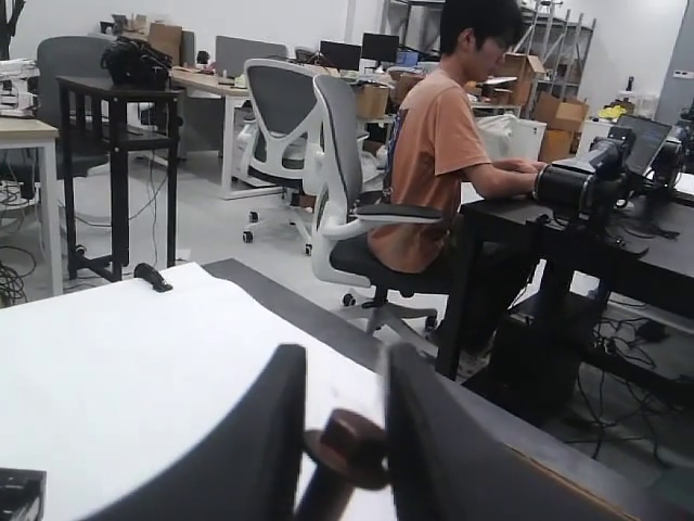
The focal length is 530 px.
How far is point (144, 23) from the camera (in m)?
4.191
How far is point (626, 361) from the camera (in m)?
1.959
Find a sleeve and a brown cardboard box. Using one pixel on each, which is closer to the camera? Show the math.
Sleeve: at (459, 149), depth ≈ 147.7 cm
Brown cardboard box: at (560, 114), depth ≈ 544.0 cm
Compare the depths: 147.7 < 544.0
Closer: sleeve
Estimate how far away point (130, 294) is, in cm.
71.9
